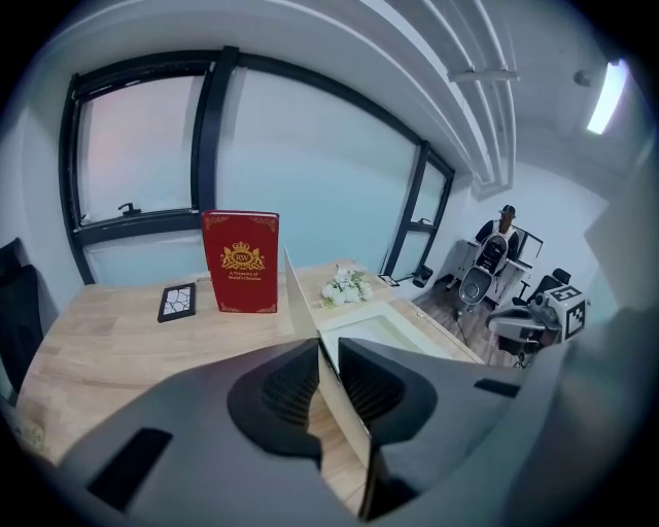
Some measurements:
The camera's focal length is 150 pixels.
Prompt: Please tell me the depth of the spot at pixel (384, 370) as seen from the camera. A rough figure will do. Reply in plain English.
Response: Depth: 0.06 m.

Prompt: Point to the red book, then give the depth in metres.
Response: (241, 259), 0.34 m

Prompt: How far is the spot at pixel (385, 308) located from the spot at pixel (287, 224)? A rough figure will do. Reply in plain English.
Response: roughly 0.78 m

